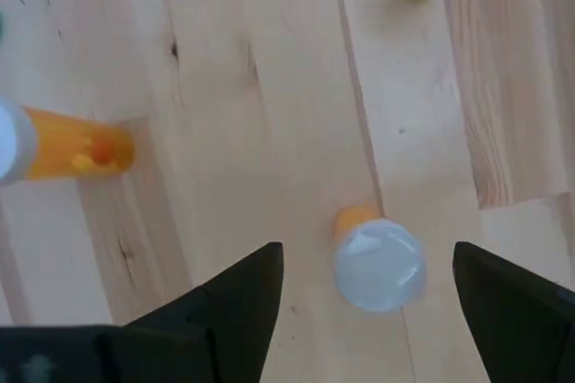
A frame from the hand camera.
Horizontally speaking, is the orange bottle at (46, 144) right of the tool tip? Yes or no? No.
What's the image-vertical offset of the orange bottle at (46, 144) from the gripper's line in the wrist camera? Jog 3.4 cm up.
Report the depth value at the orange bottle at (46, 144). Roughly 10.2 cm.
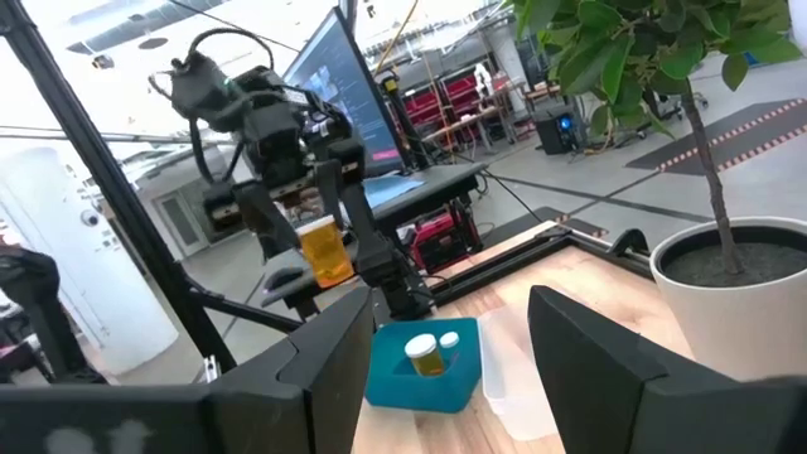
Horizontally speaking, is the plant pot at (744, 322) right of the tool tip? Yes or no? Yes.
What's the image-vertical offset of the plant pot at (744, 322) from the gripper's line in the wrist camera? Jog 13.3 cm down.
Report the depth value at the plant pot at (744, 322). Roughly 33.5 cm.
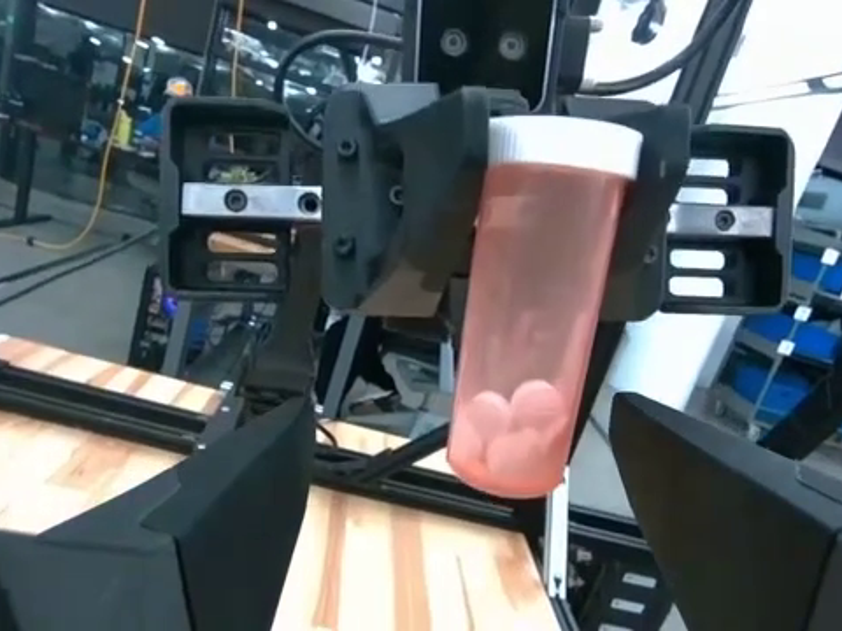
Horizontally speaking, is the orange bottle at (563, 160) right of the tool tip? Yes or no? Yes.
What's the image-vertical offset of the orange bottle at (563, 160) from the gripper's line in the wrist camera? Jog 4.9 cm up.
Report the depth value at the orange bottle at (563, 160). Roughly 8.5 cm.
